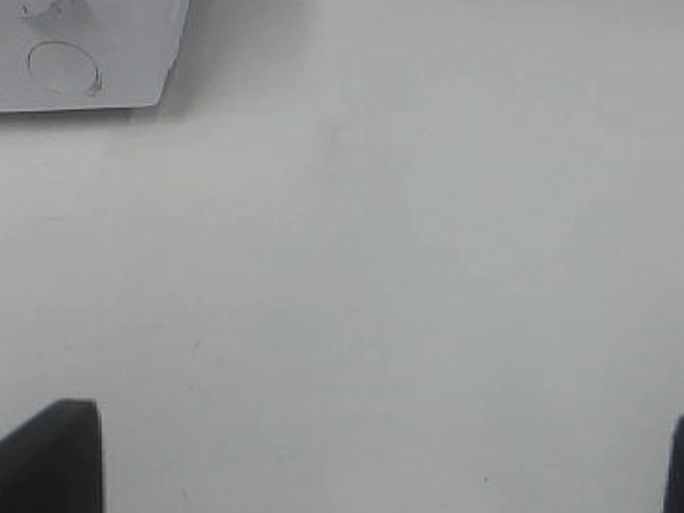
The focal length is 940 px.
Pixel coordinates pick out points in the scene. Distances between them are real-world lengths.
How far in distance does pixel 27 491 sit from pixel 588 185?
0.418 meters

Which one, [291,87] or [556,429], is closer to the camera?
[556,429]

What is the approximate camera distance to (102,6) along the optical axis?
1.580ft

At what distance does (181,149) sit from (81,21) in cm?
8.4

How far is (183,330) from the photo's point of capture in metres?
0.441

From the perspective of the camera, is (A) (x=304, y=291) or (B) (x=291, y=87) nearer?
(A) (x=304, y=291)

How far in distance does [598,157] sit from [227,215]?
0.647 feet

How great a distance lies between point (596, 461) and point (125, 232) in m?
0.257

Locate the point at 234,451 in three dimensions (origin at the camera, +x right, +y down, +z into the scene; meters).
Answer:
(-0.044, 0.081, 0.396)

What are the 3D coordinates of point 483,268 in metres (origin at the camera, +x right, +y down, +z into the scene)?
(0.068, 0.006, 0.447)

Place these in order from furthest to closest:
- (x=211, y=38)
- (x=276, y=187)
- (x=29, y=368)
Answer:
1. (x=211, y=38)
2. (x=276, y=187)
3. (x=29, y=368)

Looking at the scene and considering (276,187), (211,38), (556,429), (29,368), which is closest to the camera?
(556,429)

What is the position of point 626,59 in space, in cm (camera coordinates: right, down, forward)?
(16.7, -11.6, 54.3)

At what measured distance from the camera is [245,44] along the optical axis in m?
0.585

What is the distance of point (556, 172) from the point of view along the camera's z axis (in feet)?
1.595

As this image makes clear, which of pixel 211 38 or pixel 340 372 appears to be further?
pixel 211 38

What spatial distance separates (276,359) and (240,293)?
1.73 inches

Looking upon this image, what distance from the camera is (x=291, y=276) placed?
1.500ft

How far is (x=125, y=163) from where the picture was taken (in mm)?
523

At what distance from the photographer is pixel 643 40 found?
1.815ft

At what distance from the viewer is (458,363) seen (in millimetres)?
413

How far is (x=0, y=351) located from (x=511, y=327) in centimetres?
23.3

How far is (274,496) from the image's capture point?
38.1cm
